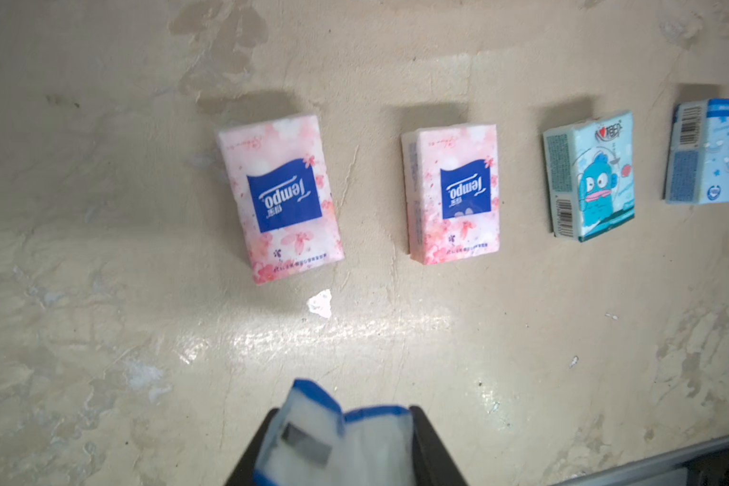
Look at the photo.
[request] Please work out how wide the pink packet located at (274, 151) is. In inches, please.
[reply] 1.8 inches
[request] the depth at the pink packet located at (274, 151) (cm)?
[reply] 15.4 centimeters
